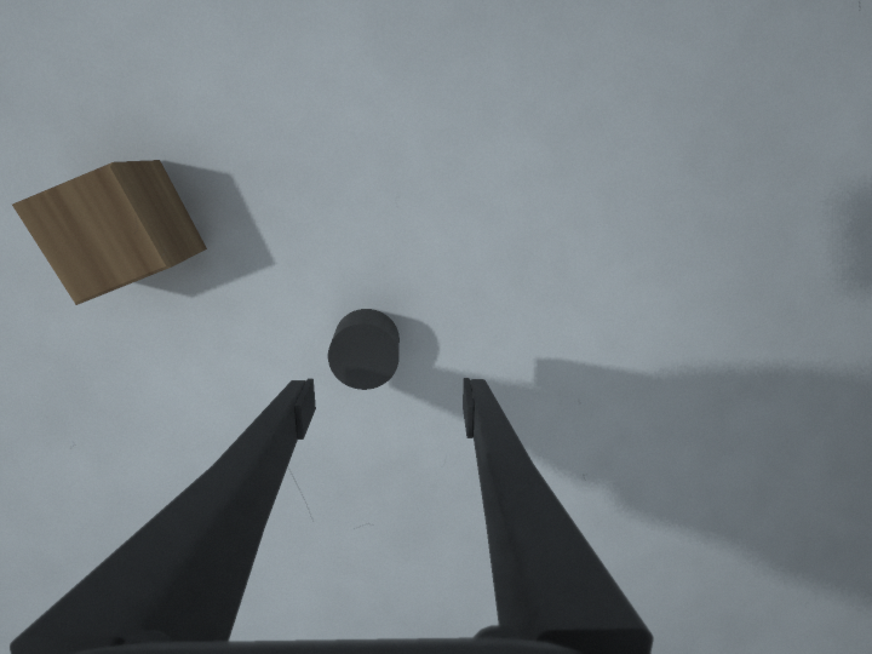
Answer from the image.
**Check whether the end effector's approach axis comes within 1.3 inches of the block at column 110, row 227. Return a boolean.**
false

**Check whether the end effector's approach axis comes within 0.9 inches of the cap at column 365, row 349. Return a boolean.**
true

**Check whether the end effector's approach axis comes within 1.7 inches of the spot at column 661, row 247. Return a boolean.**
false

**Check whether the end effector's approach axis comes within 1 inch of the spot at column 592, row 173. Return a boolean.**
false

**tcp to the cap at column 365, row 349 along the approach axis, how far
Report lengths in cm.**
approximately 1.5 centimeters

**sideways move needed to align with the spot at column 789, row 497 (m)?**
0.151 meters to the right

